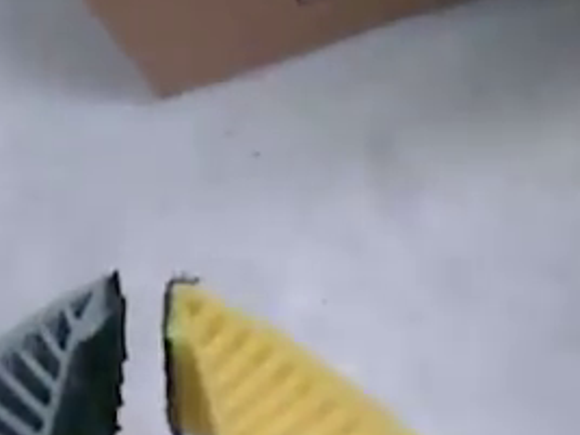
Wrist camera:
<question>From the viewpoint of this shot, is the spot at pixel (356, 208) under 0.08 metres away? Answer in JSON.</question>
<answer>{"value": false}</answer>
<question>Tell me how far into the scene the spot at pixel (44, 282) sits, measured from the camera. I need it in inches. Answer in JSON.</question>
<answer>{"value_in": 6.9}</answer>
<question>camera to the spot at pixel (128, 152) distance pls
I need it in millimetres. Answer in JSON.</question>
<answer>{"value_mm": 181}</answer>
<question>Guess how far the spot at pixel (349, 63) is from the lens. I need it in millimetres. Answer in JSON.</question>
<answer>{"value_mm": 181}</answer>
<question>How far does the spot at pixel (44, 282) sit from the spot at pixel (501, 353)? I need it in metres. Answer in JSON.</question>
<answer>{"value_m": 0.079}</answer>
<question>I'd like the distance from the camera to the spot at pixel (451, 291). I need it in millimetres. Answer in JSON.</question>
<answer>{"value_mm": 165}</answer>
